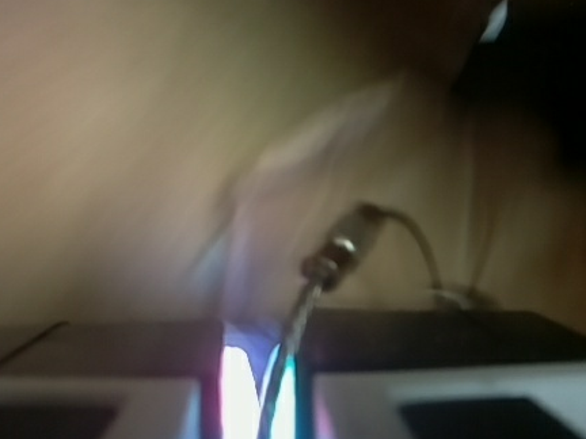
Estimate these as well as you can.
How much distance separates the camera from point (155, 53)?
1: 16.5 cm
2: 8.1 cm
2
How much distance separates the camera from point (248, 217)?
1: 8.7 cm
2: 5.1 cm
1
How much distance separates the camera from point (56, 137)?
1: 3.3 cm
2: 7.3 cm
2
How much distance separates the camera from point (182, 2)?
1: 8.3 cm
2: 37.4 cm
3: 17.6 cm
4: 3.9 cm
1
